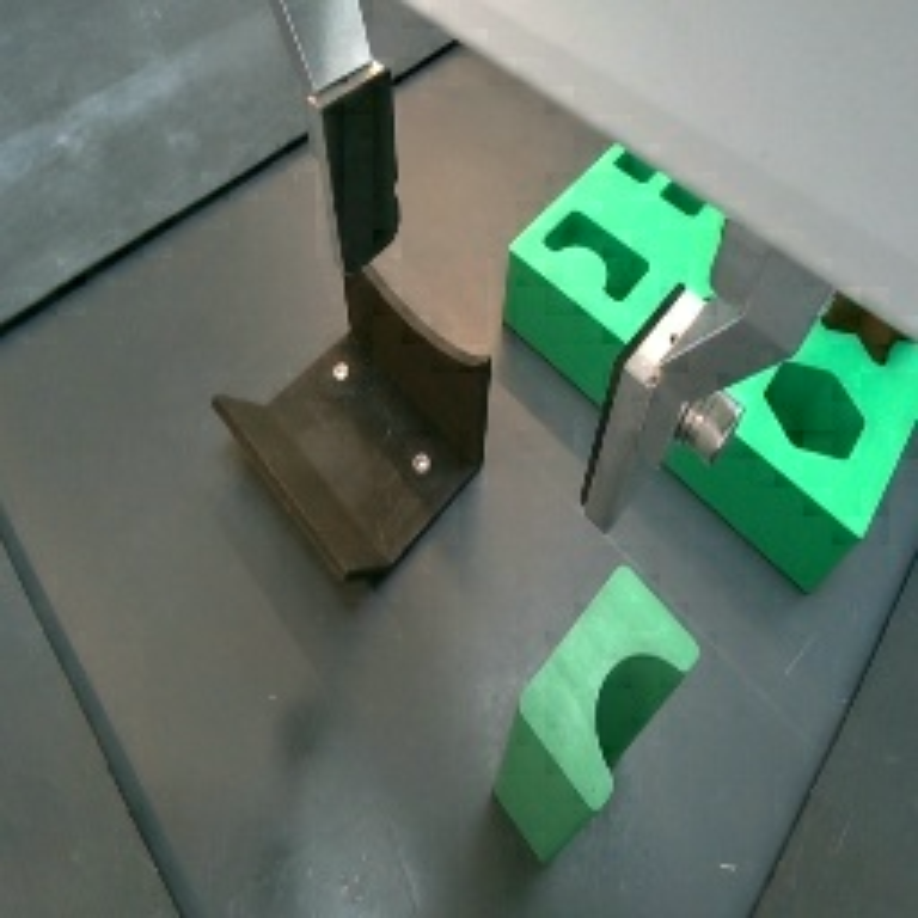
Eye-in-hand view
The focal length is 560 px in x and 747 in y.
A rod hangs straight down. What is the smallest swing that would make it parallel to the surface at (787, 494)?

About 0°.

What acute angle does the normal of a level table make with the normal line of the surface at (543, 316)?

About 90°.

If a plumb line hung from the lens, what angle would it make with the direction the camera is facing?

About 35°.

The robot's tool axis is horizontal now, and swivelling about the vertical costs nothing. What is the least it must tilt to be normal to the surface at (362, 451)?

About 89°.

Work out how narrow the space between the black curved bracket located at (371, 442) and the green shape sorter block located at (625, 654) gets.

About 9.5 cm.

